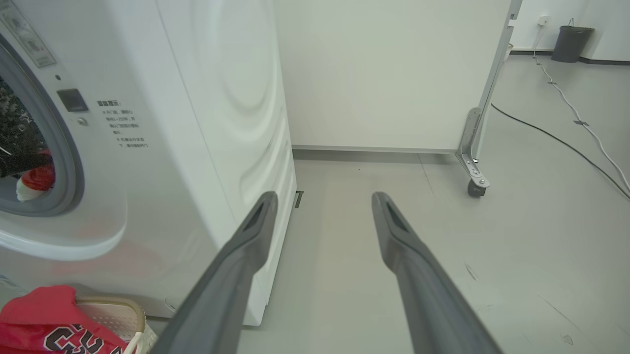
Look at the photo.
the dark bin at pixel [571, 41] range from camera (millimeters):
1961
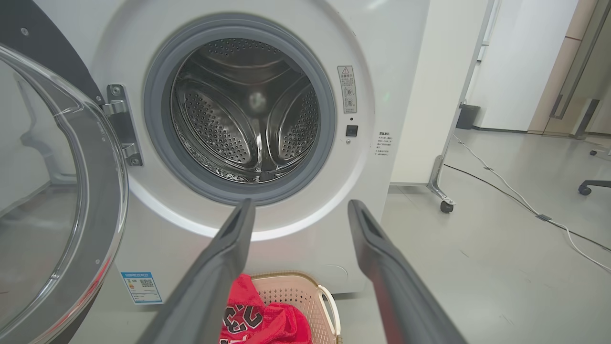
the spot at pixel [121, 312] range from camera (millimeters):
564
